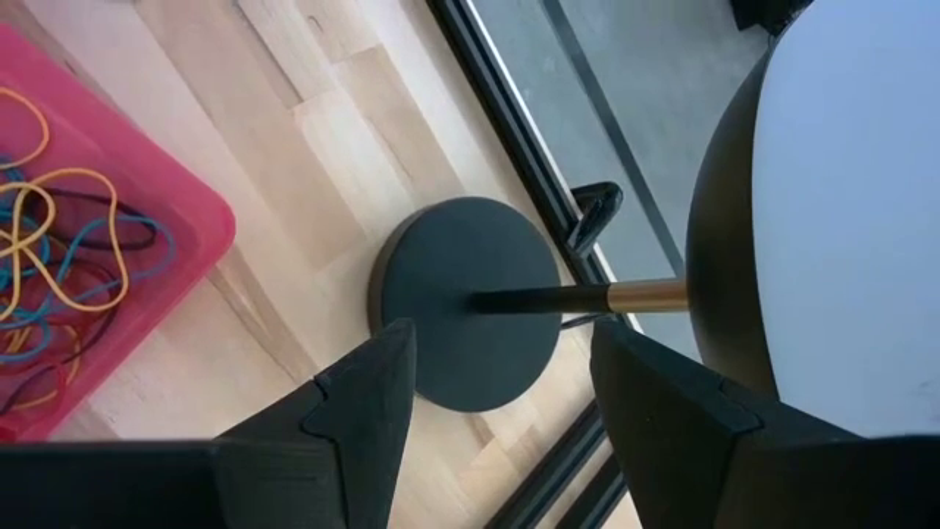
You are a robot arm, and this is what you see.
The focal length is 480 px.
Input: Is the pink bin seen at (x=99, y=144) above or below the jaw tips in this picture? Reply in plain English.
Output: In the picture, the pink bin seen at (x=99, y=144) is above the jaw tips.
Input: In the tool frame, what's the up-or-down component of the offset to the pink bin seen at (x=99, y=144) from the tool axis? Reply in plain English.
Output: Estimate: 2.6 cm up.
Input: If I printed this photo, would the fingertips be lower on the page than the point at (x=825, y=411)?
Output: No.
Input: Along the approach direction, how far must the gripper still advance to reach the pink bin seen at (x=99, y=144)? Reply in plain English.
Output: Something like 16.0 cm.
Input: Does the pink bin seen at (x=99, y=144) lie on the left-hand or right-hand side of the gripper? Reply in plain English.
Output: I'd say left.
